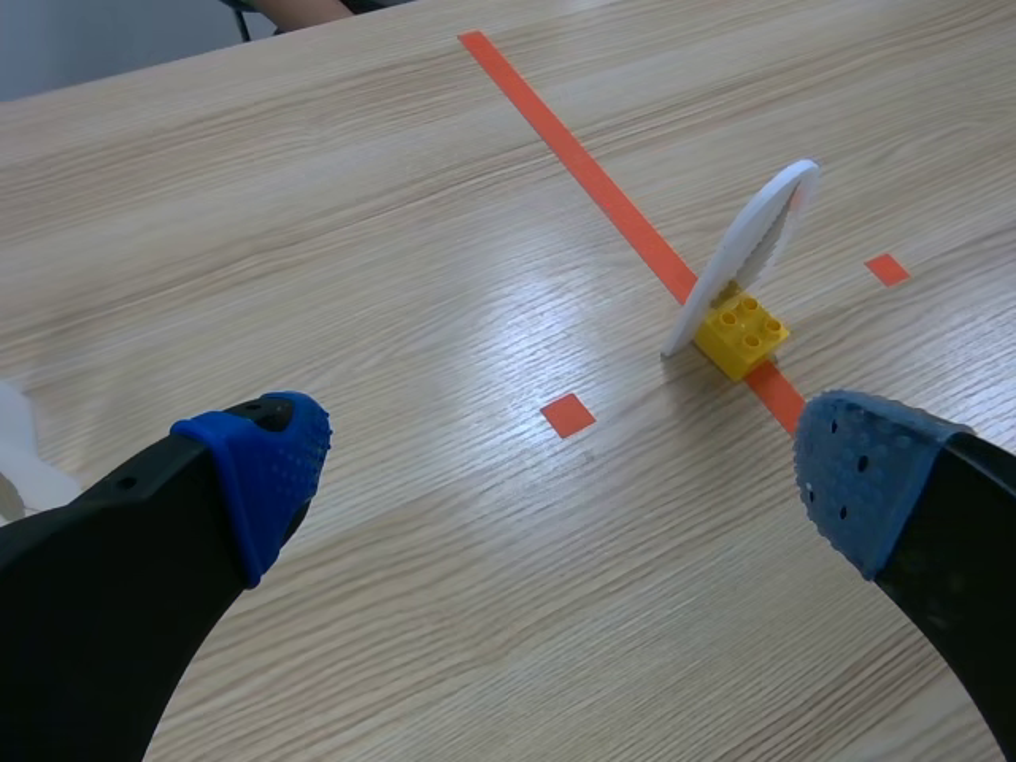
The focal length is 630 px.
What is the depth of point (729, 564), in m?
0.271
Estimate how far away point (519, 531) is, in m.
0.277
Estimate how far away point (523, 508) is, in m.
0.282
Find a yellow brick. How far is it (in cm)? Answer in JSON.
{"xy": [738, 334], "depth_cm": 30.6}
